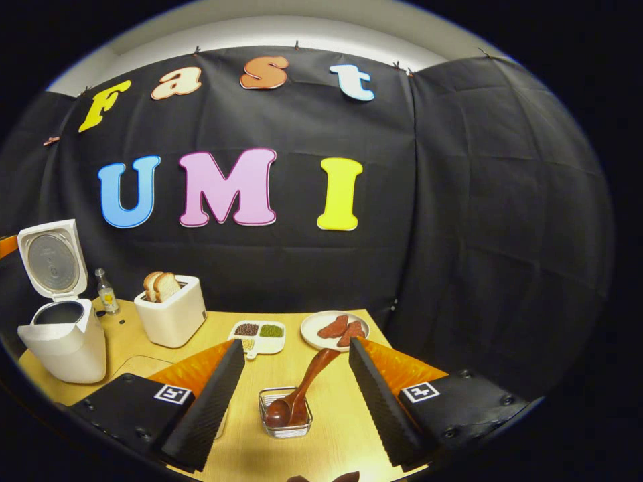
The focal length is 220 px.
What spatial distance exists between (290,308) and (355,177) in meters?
0.649

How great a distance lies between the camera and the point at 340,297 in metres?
0.879

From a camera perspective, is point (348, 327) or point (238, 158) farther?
point (238, 158)

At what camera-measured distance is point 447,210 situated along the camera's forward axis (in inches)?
29.90

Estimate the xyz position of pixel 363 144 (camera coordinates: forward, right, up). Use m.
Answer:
(0.781, 0.179, 0.438)

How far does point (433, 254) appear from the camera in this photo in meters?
0.822

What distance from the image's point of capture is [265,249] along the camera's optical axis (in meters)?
0.756

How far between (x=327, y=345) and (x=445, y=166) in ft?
2.852

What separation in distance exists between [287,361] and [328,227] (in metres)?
0.541

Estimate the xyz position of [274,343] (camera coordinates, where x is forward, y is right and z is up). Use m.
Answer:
(0.501, -0.118, -0.310)

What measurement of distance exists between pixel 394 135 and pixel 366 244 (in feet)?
1.850

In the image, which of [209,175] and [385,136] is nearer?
[209,175]

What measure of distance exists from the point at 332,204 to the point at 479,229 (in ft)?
1.873

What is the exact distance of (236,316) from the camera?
2.094 ft

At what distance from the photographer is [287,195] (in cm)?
74.1

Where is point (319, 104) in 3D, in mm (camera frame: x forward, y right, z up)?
(702, 11, 623)

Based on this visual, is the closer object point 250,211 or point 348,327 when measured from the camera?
point 348,327

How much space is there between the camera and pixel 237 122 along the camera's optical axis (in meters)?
0.638

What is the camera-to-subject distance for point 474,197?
0.643m

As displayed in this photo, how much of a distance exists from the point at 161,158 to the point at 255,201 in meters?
0.436

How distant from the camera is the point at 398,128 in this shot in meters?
0.808
